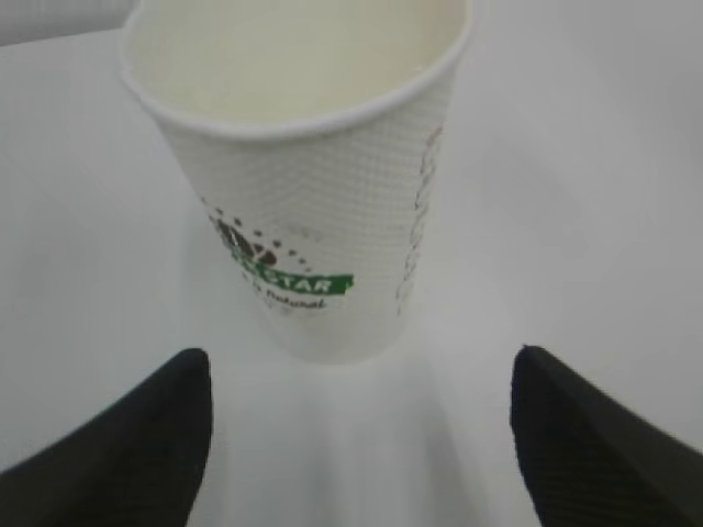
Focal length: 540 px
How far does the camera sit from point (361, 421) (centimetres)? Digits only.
18
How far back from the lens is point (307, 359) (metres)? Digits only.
0.20
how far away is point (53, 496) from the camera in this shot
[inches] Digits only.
3
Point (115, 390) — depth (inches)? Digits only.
8
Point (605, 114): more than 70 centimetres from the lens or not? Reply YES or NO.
NO
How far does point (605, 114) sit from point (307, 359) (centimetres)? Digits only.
20
